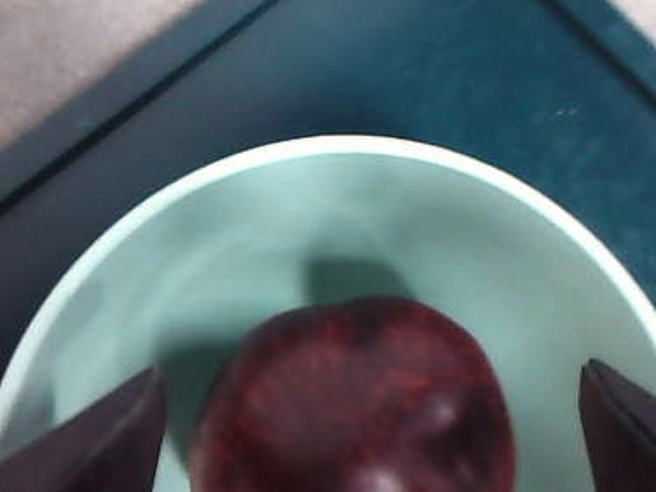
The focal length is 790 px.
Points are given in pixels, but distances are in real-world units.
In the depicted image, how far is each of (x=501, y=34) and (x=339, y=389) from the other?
0.417 ft

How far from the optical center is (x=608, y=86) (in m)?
0.217

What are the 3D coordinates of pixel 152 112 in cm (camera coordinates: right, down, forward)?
(-4.5, -3.4, 20.4)

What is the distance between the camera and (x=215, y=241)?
0.165 m

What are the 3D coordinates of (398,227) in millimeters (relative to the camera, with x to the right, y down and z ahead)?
(16, -4, 174)

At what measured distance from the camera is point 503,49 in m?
0.217

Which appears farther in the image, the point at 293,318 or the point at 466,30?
the point at 466,30

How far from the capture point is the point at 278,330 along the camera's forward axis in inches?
5.92

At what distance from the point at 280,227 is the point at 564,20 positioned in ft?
0.357

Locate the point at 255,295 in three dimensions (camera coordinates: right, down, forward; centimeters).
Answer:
(-1.7, 1.2, 19.0)

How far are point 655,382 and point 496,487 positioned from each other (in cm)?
3.7

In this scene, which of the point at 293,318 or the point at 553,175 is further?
the point at 553,175

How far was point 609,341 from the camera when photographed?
0.153 m

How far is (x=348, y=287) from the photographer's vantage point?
0.638ft

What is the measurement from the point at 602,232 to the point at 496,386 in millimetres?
80

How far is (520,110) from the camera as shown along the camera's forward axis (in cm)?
21.4

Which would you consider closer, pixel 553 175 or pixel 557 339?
pixel 557 339

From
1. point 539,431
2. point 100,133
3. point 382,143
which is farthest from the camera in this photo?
point 100,133

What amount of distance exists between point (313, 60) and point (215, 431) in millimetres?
108

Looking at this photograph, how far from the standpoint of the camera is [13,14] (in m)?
0.209

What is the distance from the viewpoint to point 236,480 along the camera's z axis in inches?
5.38

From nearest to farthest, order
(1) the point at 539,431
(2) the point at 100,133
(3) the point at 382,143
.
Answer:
(3) the point at 382,143 < (1) the point at 539,431 < (2) the point at 100,133

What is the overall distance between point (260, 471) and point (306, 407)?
1.3 centimetres
